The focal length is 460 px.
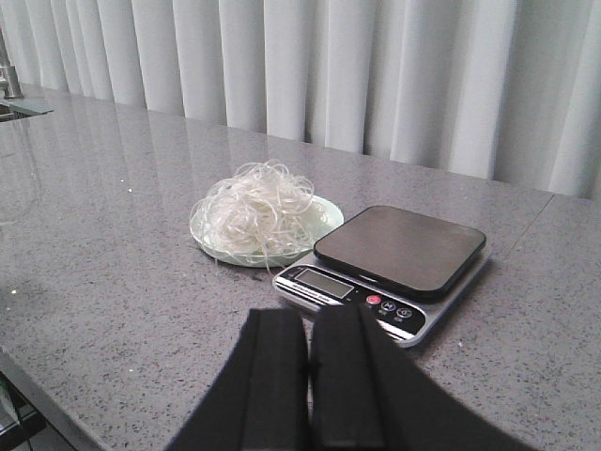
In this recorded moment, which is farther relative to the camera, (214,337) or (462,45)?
(462,45)

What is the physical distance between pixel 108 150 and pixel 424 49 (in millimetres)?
615

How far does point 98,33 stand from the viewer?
1.265 m

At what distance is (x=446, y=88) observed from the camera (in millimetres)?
786

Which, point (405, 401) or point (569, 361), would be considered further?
point (569, 361)

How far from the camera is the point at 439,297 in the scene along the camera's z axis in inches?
16.11

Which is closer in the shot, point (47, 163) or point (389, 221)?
point (389, 221)

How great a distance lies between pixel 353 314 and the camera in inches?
4.09

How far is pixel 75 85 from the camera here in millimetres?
1448

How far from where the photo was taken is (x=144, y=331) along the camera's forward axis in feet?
1.346

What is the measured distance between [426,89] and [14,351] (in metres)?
0.686

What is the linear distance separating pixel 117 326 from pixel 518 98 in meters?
0.642

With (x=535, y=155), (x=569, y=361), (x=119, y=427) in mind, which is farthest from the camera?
(x=535, y=155)

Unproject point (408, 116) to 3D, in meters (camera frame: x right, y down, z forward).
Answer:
(0.193, -0.170, 0.806)

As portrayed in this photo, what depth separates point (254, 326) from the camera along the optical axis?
0.321 ft

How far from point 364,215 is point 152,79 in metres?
0.855

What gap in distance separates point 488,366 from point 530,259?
0.198m

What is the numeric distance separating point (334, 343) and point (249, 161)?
76.6 cm

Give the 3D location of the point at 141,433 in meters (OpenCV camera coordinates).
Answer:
(-0.105, 0.147, 0.313)

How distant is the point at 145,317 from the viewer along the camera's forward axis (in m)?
0.429

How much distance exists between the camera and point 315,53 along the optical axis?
91.0 cm

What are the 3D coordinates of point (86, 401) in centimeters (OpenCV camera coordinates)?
(-15.3, 13.6, 33.9)

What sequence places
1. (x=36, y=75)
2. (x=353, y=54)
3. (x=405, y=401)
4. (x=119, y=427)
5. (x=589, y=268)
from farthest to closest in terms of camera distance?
(x=36, y=75), (x=353, y=54), (x=589, y=268), (x=119, y=427), (x=405, y=401)
